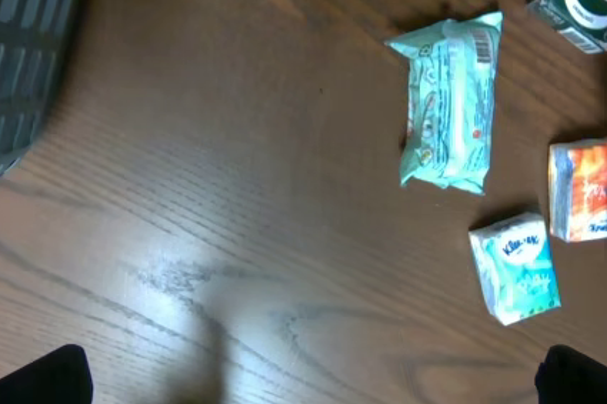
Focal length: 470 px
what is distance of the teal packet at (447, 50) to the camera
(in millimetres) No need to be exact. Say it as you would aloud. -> three hundred one millimetres
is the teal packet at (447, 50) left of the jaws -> no
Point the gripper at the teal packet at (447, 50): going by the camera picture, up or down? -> up
